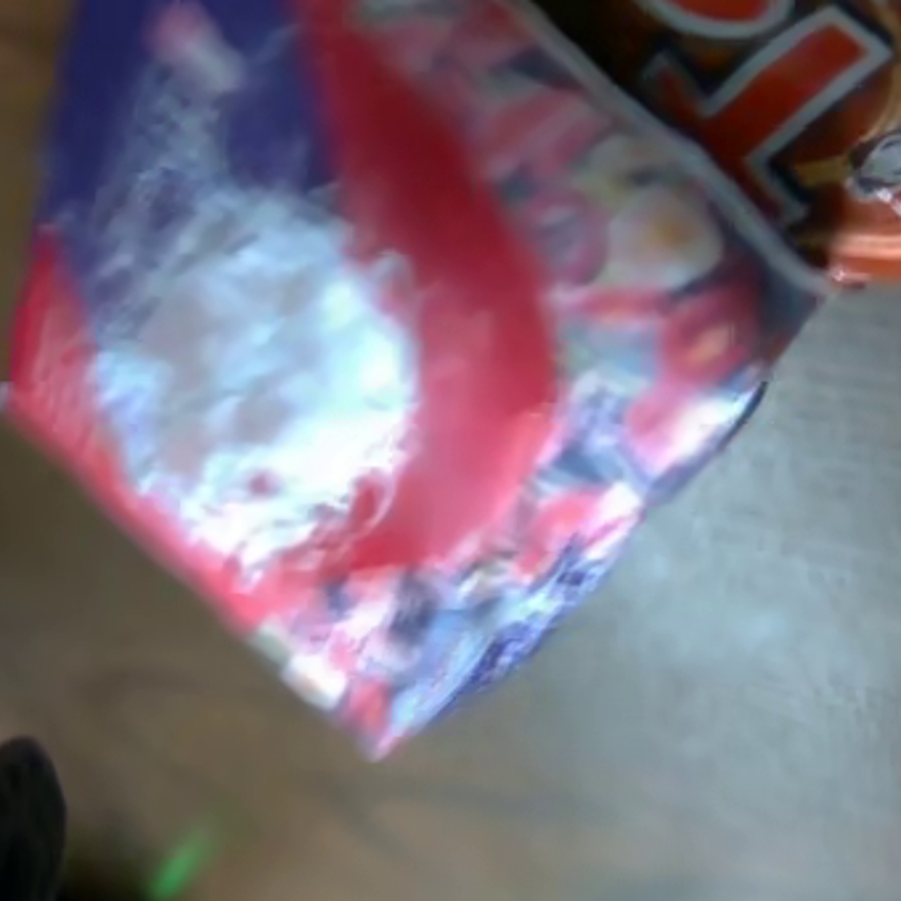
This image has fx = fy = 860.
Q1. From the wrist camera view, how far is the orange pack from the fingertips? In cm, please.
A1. 10.4 centimeters.

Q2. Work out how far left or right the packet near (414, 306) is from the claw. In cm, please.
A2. 0.8 centimeters left.

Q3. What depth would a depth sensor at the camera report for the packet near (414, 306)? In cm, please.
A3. 11.7 centimeters.

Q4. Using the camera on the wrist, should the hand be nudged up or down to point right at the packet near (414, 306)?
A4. Up.

